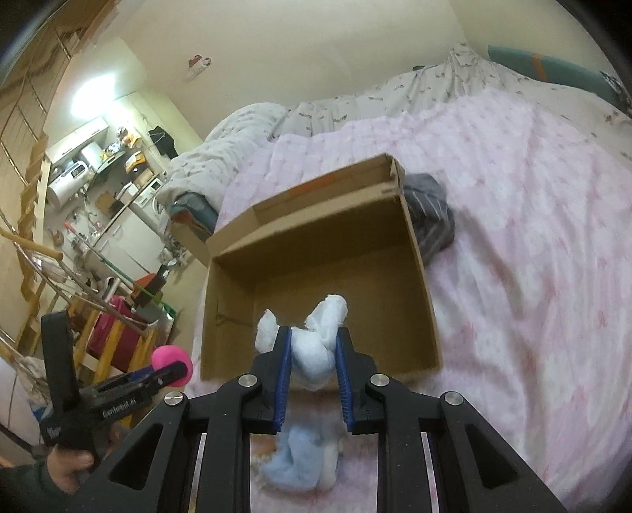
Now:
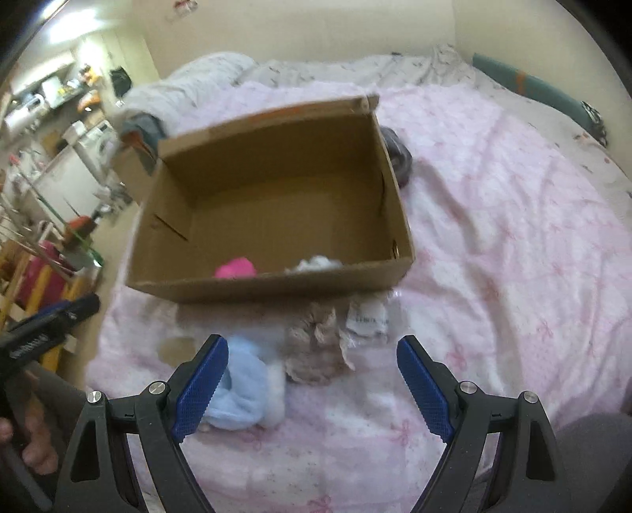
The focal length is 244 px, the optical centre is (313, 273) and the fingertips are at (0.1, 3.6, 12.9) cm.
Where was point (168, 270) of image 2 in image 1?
[238, 358]
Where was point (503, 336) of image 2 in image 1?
[535, 411]
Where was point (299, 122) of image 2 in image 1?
[333, 213]
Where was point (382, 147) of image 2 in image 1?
[411, 233]
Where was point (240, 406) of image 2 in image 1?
[300, 477]
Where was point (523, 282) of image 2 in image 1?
[564, 347]
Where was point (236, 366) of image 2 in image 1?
[296, 450]
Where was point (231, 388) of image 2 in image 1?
[293, 464]
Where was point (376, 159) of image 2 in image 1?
[409, 242]
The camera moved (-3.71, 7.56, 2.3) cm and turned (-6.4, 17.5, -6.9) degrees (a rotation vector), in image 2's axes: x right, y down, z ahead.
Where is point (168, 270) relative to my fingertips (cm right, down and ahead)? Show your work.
Same point in image 1: (238, 358)
Lens distortion: too large to triangulate
Estimated depth ~ 27.9 cm
Right of the camera ~ -19.0 cm
Down from the camera ~ -0.4 cm
Offset = (right, down, depth) - fingertips = (-19.0, -0.4, 27.9) - (0.1, 3.6, 12.9) = (-19.1, -4.0, 15.0) cm
Between the fingers? no
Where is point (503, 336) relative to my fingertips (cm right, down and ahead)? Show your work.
Same point in image 1: (535, 411)
Lens distortion: too large to triangulate
Estimated depth ~ 17.8 cm
Right of the camera ~ 18.4 cm
Down from the camera ~ 6.1 cm
Offset = (right, down, depth) - fingertips = (18.4, 6.1, 17.8) - (0.1, 3.6, 12.9) = (18.3, 2.5, 4.9) cm
Between the fingers? no
